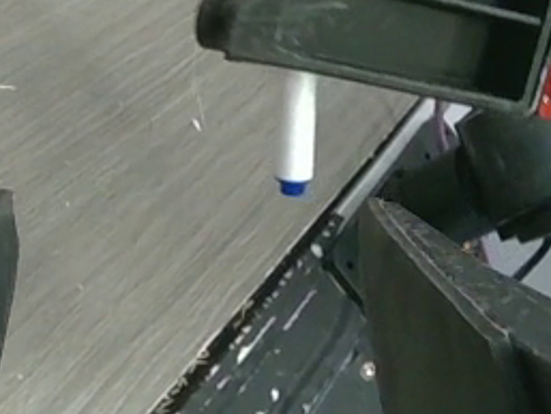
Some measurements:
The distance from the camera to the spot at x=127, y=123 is 48 centimeters.
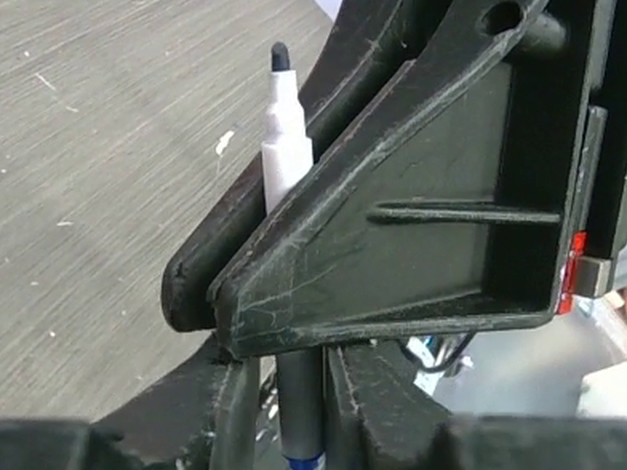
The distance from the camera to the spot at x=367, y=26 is 14 centimeters.
